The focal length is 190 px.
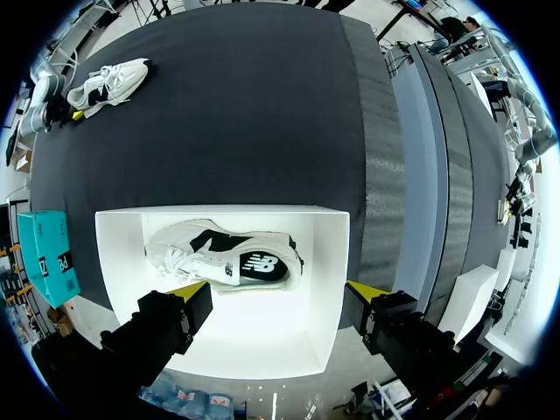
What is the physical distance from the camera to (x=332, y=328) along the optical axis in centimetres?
24.3

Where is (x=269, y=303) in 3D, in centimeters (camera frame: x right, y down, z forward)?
(-1.9, 19.0, 36.4)

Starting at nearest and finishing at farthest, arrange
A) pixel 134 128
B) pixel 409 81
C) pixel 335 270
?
pixel 335 270 < pixel 134 128 < pixel 409 81

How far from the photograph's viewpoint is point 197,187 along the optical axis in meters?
0.330

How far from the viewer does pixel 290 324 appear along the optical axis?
37.5 centimetres

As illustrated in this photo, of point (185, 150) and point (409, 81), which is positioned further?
point (409, 81)

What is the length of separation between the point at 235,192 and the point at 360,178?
0.842 ft

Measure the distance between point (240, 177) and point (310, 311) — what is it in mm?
322

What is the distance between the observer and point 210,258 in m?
0.256

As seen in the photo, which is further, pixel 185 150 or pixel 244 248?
pixel 185 150

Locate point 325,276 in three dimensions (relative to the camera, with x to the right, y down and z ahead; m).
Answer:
(0.080, 0.106, 0.294)

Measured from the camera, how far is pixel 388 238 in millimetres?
388

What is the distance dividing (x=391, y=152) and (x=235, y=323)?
54.0 cm

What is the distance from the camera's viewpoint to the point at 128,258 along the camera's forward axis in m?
0.262

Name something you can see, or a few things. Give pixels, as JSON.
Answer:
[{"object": "shoebox", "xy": [117, 262]}]

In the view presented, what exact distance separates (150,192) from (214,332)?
0.351 meters

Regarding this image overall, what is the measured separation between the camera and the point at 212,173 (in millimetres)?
330

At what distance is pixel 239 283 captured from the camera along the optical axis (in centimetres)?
27.5
